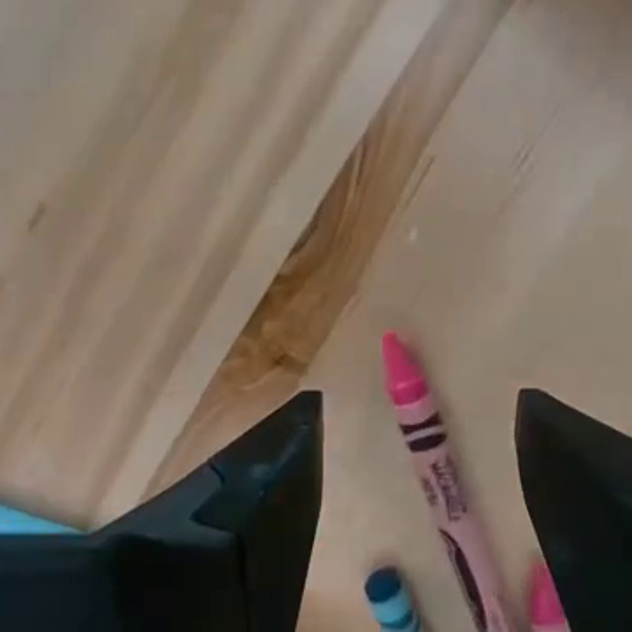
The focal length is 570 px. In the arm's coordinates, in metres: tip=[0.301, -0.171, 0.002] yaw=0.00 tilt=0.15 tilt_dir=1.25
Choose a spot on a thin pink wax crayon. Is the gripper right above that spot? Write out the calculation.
Thin pink wax crayon: at (422, 423)
Going straight down, the gripper lands at: (419, 405)
Error right in the picture ≈ 0.000 m
Error up in the picture ≈ -0.004 m
Picture right, in the arm's axes = (cos(yaw), sin(yaw)) = (cos(0.00), sin(0.00)) = (1.000, 0.000)
Picture up, in the arm's axes = (-sin(yaw), cos(yaw)) = (0.000, 1.000)
Move = error right × picture right + error up × picture up = 0.000 × (1.000, 0.000) + (-0.004) × (0.000, 1.000) = (0.000, -0.004) m
Goal = tip + move = (0.301, -0.171) + (0.000, -0.004) = (0.301, -0.175) m
Distance to move = √(0.000² + (-0.004)²) = 0.004 m
Lined up (within 0.02 m)? 0.004 < 0.02, so yes
